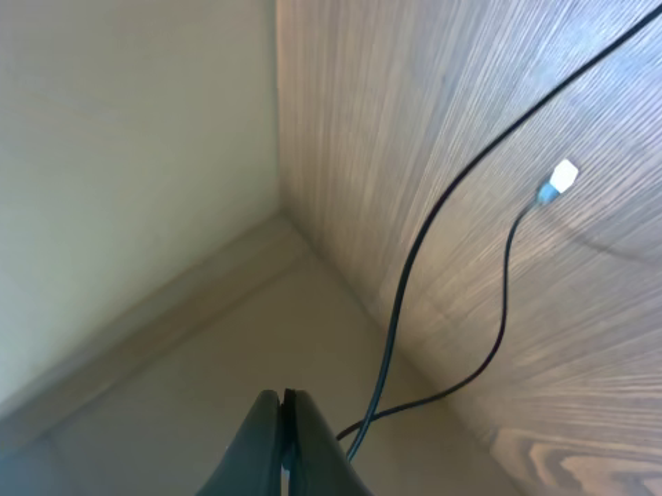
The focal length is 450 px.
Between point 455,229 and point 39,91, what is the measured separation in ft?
1.40

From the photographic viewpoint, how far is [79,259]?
614 mm

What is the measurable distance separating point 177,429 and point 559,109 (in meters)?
0.77

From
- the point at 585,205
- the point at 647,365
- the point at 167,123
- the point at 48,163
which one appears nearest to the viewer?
the point at 585,205

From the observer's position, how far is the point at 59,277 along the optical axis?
24.21 inches

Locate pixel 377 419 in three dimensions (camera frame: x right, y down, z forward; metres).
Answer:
(0.080, 0.306, 0.808)

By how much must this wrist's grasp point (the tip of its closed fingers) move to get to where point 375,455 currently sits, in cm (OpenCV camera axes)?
(8.6, 32.7, 69.4)

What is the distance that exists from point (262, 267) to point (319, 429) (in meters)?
0.82

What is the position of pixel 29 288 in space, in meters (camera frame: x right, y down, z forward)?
(-0.423, 0.057, 0.586)

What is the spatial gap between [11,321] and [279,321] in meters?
0.44

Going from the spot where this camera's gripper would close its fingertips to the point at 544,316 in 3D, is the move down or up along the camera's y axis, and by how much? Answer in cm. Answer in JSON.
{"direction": "down", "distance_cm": 3.1}

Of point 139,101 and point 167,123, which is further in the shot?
point 167,123

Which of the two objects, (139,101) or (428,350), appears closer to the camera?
(139,101)

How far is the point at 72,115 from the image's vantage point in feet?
1.41

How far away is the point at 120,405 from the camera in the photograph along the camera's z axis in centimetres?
79.4

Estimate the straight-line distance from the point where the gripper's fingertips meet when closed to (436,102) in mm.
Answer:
349

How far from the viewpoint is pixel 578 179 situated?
1.073ft

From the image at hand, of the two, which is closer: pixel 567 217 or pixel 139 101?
pixel 567 217

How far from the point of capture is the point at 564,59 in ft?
0.93

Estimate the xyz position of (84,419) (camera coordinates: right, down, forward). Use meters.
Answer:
(-0.457, 0.319, 0.784)

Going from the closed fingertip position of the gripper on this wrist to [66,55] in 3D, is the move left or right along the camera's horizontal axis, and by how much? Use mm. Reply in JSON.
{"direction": "left", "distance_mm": 229}

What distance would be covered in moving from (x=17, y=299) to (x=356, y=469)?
0.61 metres

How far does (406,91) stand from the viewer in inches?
16.16

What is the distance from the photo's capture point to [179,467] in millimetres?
768

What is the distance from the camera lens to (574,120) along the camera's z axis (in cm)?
30.2

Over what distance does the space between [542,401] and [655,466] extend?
116 mm

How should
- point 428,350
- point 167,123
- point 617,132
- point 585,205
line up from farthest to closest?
point 428,350 → point 167,123 → point 585,205 → point 617,132
